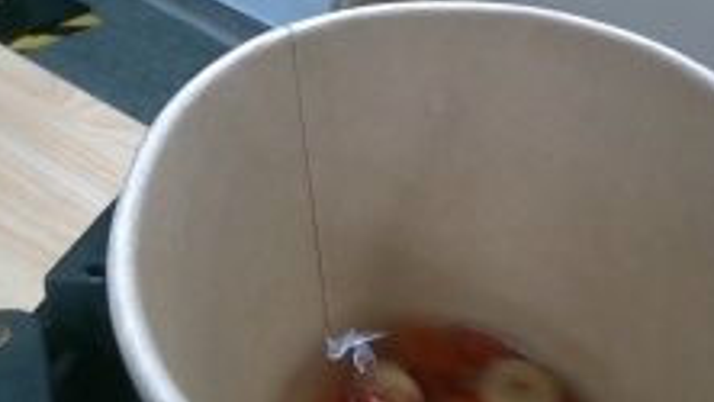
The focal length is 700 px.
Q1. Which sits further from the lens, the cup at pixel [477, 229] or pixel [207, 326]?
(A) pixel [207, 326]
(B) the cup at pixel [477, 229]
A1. (B)

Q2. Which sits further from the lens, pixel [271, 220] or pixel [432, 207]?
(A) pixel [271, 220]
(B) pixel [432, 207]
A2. (B)

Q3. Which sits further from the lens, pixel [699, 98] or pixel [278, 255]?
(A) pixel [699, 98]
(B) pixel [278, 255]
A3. (B)

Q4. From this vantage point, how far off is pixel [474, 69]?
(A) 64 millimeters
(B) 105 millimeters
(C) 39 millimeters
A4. (B)

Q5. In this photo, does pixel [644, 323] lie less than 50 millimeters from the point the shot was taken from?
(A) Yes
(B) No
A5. (B)

